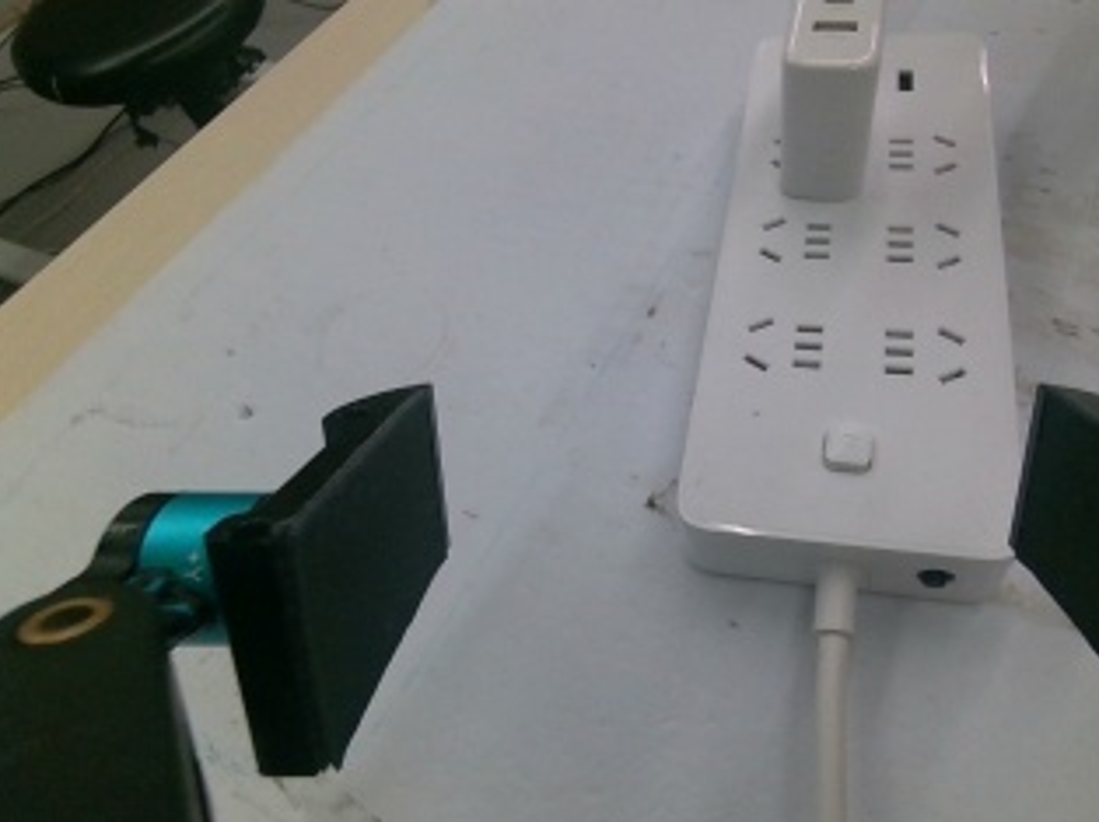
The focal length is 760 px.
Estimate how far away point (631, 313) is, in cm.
27.3
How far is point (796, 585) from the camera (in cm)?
21.2
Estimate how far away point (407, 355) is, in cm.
27.6
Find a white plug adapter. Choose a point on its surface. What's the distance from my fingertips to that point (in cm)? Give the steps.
Where the fingertips would meet: at (726, 470), depth ~ 11.4 cm
White plug adapter: at (855, 452), depth ~ 19.6 cm
Forward = object depth - fingertip depth = 19.6 - 11.4 = 8.2 cm
Right of the fingertips ~ 4.0 cm
Down from the fingertips ~ 0.1 cm
Total distance = sqrt(forward**2 + right**2 + down**2) = sqrt(8.2**2 + 4.0**2 + 0.1**2) = 9.1 cm
